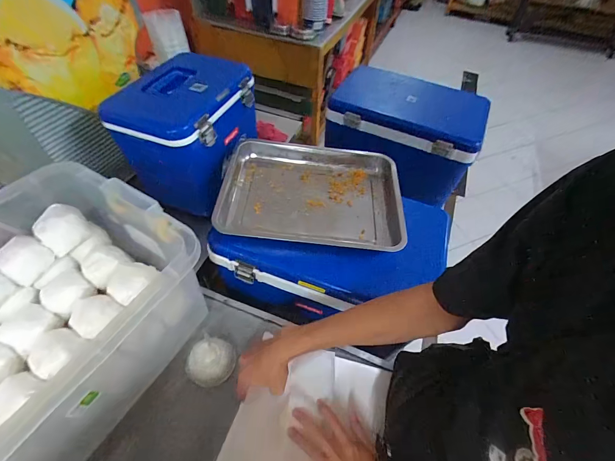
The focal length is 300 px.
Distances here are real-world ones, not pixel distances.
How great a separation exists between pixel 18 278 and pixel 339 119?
884 millimetres

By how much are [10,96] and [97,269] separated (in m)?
0.359

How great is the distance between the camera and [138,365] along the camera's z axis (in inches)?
22.34

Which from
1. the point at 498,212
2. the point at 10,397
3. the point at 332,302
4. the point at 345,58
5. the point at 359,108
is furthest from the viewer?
the point at 345,58

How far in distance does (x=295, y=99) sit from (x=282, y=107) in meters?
0.107

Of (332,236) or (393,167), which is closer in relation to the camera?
(332,236)

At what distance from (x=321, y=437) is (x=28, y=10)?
0.876 meters

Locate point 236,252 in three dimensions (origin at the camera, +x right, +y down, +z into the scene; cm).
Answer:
(-14.6, 4.6, 62.1)

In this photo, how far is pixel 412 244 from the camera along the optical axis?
25.88 inches

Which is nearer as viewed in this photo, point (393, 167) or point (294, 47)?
point (393, 167)

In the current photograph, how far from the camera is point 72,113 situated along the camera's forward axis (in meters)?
0.663

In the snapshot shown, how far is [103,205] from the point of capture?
58.2cm

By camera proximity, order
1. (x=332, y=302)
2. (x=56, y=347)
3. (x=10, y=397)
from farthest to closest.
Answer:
(x=332, y=302), (x=56, y=347), (x=10, y=397)

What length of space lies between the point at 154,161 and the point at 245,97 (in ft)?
0.863

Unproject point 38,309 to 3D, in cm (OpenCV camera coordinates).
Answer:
(-46.2, 13.6, 51.9)

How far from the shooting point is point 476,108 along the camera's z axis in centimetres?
103.5

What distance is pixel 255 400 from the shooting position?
1.783ft

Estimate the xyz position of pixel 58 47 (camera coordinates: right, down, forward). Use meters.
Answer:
(-0.484, -0.355, 0.587)

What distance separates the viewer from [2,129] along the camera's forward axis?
1.930 ft

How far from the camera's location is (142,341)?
572mm

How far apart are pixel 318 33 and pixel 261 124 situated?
1.049 meters

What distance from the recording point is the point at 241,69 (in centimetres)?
74.8

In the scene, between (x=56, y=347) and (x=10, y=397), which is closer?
(x=10, y=397)
